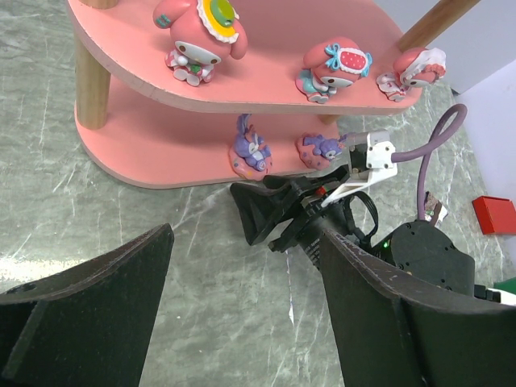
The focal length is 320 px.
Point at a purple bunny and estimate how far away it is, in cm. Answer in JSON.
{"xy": [247, 141], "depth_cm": 38.4}
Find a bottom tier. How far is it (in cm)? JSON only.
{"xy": [155, 145], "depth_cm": 38.1}
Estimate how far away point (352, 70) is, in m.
0.24
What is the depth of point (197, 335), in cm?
35.2
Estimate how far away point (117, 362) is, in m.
0.10
